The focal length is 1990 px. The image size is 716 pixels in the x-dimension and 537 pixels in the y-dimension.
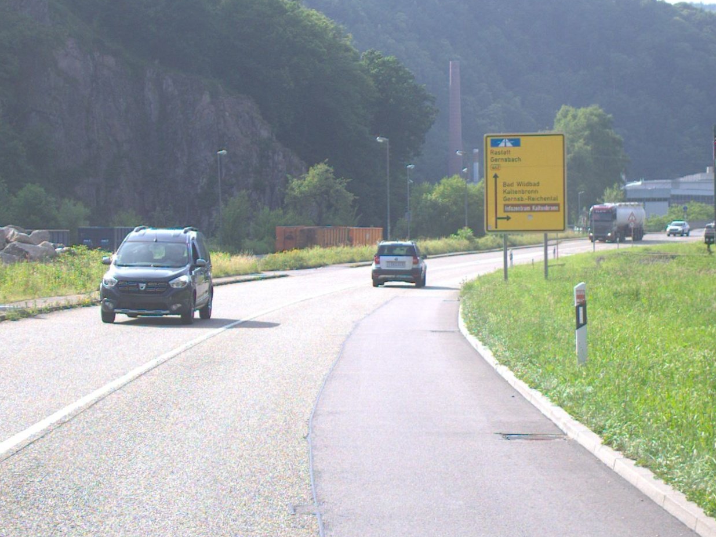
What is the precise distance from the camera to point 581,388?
19226mm

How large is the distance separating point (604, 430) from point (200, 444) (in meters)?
3.27

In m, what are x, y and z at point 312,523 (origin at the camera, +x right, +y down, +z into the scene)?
(-0.26, 1.45, 11.32)

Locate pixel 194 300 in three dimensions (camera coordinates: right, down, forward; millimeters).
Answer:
(-3090, 599, 37521)

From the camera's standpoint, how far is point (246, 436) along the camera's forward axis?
16445mm

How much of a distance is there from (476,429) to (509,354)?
9575 mm

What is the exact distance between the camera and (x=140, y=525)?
11.2m

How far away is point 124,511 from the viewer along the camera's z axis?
11702 mm

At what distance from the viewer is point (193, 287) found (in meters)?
37.6

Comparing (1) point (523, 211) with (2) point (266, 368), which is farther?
(1) point (523, 211)

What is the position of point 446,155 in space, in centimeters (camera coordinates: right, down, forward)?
(269, -344, 6078)

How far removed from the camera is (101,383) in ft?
72.2

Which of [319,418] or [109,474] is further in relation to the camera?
[319,418]

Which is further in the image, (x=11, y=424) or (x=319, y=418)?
(x=319, y=418)

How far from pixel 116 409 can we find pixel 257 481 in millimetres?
5651

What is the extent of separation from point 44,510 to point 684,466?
4033mm

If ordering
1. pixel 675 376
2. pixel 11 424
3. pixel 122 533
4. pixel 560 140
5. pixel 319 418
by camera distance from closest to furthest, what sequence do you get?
pixel 122 533 → pixel 11 424 → pixel 319 418 → pixel 675 376 → pixel 560 140

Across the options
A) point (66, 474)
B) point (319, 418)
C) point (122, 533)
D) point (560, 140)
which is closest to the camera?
point (122, 533)

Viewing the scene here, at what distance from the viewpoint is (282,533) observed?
1082cm

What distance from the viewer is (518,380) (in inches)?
920

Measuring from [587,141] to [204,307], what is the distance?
2468cm

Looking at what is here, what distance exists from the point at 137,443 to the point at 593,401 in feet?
14.9

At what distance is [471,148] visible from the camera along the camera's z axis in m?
60.8
